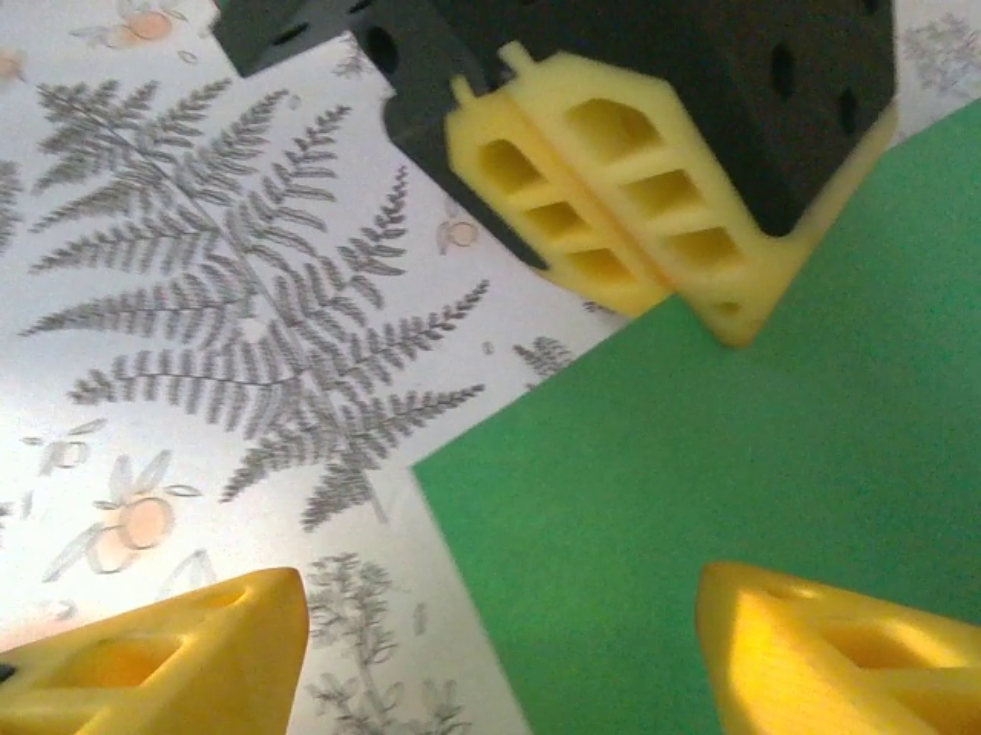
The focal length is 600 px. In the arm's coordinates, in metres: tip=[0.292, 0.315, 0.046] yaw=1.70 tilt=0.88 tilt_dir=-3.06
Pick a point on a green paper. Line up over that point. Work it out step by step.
Green paper: pixel (813, 452)
Going straight down, the gripper lands at: (502, 594)
Gap right in the image: about 0.055 m
Gap up in the image: about 0.022 m
Image right, in the arm's axes = (cos(yaw), sin(yaw)) = (cos(1.70), sin(1.70)) = (-0.129, 0.992)
Image up, in the arm's axes = (-sin(yaw), cos(yaw)) = (-0.992, -0.129)
Move = gap right * image right + gap up * image up = 0.055 * (-0.129, 0.992) + 0.022 * (-0.992, -0.129) = (-0.029, 0.052) m
Target = tip + move = (0.292, 0.315) + (-0.029, 0.052) = (0.263, 0.367) m
Distance to move = sqrt((-0.029)^2 + 0.052^2) = 0.060 m
Lined up before moving (within 0.02 m)? 0.060 >= 0.02, so no
